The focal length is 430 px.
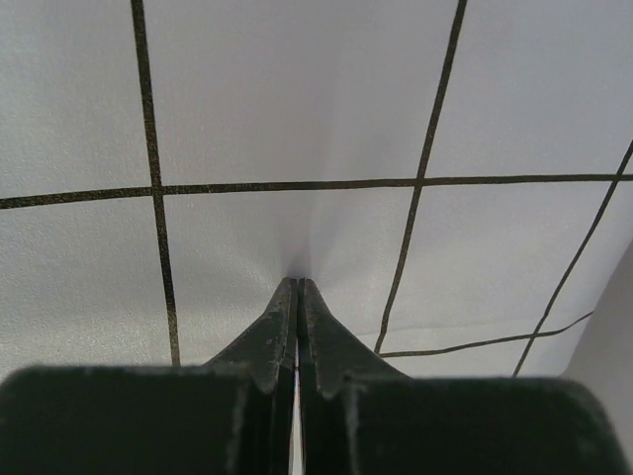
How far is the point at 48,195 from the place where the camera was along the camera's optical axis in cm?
12.4

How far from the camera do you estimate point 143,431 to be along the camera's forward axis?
2.9 cm

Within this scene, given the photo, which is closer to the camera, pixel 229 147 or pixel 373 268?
pixel 229 147

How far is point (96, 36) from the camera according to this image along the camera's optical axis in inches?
4.11

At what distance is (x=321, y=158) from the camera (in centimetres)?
13.9

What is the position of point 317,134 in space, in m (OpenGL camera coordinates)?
(0.000, 0.032, -0.134)

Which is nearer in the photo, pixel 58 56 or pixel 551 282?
pixel 58 56

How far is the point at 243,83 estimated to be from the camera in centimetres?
12.0

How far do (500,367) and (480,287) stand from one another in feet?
0.238

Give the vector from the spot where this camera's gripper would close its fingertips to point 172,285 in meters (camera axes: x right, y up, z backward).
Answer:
(-0.046, 0.000, -0.004)

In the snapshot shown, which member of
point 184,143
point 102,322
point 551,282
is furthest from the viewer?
point 551,282

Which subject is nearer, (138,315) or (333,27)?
(333,27)

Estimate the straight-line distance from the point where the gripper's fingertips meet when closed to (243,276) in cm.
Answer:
2.3

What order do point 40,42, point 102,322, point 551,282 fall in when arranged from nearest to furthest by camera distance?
1. point 40,42
2. point 102,322
3. point 551,282

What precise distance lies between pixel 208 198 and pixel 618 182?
16.5 centimetres

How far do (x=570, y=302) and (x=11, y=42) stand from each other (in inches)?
9.83

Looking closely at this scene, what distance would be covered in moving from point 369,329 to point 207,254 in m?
0.084

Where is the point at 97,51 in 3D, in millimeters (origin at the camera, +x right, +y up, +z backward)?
(-56, 48, -107)

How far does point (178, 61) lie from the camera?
4.43 inches

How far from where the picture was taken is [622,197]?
18.4 cm

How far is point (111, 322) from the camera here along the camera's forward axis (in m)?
0.155

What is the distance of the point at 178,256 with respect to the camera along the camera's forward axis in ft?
0.483

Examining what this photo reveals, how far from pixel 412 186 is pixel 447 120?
1.00 inches

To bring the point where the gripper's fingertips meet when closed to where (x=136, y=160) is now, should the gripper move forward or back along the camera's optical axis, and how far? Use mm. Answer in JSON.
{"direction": "back", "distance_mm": 25}

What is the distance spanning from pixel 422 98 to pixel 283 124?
0.045 m

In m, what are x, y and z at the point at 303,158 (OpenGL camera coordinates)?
(-0.004, 0.025, -0.138)

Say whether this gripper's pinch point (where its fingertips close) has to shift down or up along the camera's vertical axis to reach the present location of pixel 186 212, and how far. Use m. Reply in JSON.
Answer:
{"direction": "up", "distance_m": 0.025}
